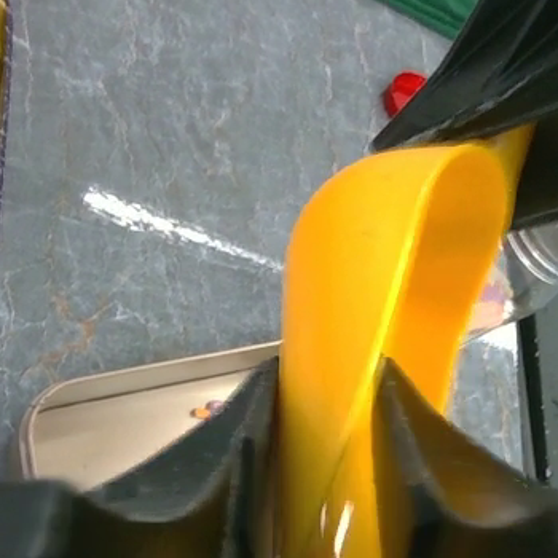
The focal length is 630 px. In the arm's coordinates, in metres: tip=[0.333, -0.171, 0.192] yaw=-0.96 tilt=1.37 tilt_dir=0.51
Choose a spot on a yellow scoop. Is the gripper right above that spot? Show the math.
Yellow scoop: pixel (394, 244)
Where the gripper would land: (152, 489)
Gap right in the image: about -0.006 m (measured parallel to the ground, though from here the point appears right of the landing spot)
Gap up in the image: about 0.013 m
Image right, in the arm's axes = (cos(yaw), sin(yaw)) = (cos(-0.96), sin(-0.96)) = (0.574, -0.819)
Image up, in the arm's axes = (-sin(yaw), cos(yaw)) = (0.819, 0.574)
Move = gap right * image right + gap up * image up = -0.006 * (0.574, -0.819) + 0.013 * (0.819, 0.574) = (0.007, 0.012) m
Target = tip + move = (0.333, -0.171) + (0.007, 0.012) = (0.340, -0.159) m
Distance to move = sqrt(0.007^2 + 0.012^2) = 0.014 m
Lined up (within 0.02 m)? 0.014 < 0.02, so yes
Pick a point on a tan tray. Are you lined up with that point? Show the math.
Tan tray: pixel (93, 428)
Where the gripper would land: (152, 489)
Gap right in the image: about -0.032 m
Gap up in the image: about 0.025 m
Image right, in the arm's axes = (cos(yaw), sin(yaw)) = (cos(-0.96), sin(-0.96)) = (0.574, -0.819)
Image up, in the arm's axes = (-sin(yaw), cos(yaw)) = (0.819, 0.574)
Move = gap right * image right + gap up * image up = -0.032 * (0.574, -0.819) + 0.025 * (0.819, 0.574) = (0.002, 0.041) m
Target = tip + move = (0.333, -0.171) + (0.002, 0.041) = (0.335, -0.130) m
Distance to move = sqrt(0.002^2 + 0.041^2) = 0.041 m
Lined up (within 0.02 m)? 0.041 >= 0.02, so no
